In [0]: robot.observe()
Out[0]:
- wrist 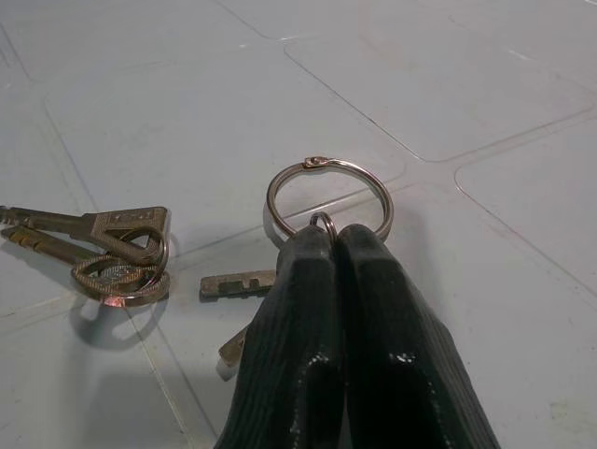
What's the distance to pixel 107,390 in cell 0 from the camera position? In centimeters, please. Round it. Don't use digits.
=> nine centimetres
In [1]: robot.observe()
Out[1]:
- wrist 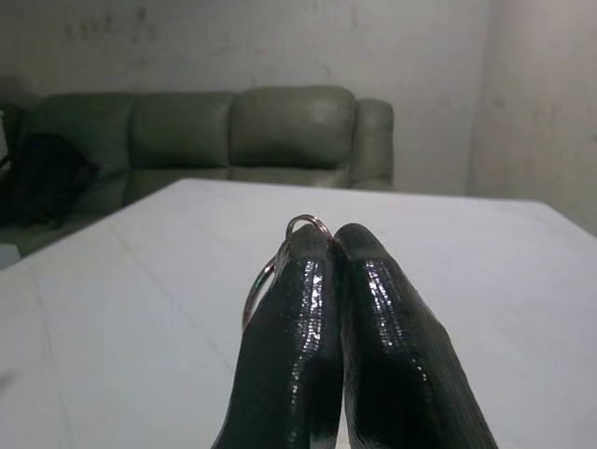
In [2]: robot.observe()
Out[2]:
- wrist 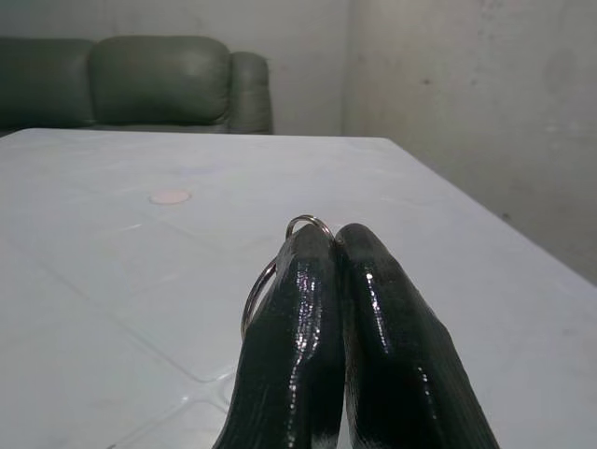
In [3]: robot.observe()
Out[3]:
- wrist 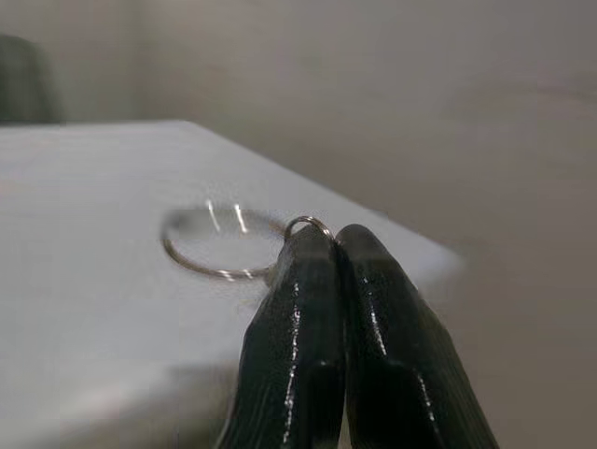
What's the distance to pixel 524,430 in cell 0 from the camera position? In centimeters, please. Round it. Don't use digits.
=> nine centimetres
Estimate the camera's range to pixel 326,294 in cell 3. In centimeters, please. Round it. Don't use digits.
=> seven centimetres
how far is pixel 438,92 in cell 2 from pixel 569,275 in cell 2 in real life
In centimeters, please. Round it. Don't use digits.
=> sixty-one centimetres
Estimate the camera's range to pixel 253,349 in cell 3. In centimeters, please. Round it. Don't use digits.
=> six centimetres
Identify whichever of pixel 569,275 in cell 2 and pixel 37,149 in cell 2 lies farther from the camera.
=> pixel 37,149 in cell 2
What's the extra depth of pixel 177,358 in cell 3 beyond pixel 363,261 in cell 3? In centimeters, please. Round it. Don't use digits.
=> thirteen centimetres
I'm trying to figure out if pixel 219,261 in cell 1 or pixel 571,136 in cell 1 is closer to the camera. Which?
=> pixel 219,261 in cell 1
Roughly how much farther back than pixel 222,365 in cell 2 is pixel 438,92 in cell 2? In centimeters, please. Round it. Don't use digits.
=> sixty-two centimetres
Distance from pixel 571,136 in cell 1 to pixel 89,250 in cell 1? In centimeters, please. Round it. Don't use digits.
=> ninety-nine centimetres
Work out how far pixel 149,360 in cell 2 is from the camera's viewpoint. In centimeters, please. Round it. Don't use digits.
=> twenty-three centimetres
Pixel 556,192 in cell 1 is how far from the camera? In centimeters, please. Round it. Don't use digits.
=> ninety centimetres
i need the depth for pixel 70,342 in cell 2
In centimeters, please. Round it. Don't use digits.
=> twenty-four centimetres
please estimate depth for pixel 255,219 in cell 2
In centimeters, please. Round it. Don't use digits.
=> forty-one centimetres
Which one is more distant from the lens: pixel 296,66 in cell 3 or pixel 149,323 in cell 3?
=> pixel 296,66 in cell 3
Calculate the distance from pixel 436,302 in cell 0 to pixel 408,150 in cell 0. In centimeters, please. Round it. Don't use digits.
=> seven centimetres
